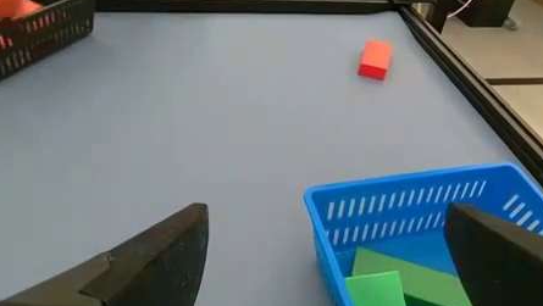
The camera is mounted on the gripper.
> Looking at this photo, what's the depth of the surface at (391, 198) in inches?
roughly 9.7 inches
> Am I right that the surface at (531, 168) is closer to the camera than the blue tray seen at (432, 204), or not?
no
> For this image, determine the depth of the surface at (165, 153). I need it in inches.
roughly 12.6 inches
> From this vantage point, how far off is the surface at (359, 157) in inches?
roughly 13.0 inches
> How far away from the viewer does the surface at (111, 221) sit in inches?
roughly 10.6 inches
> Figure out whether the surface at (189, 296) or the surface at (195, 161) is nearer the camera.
the surface at (189, 296)
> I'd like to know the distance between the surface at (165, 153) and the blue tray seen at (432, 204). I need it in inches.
roughly 8.1 inches
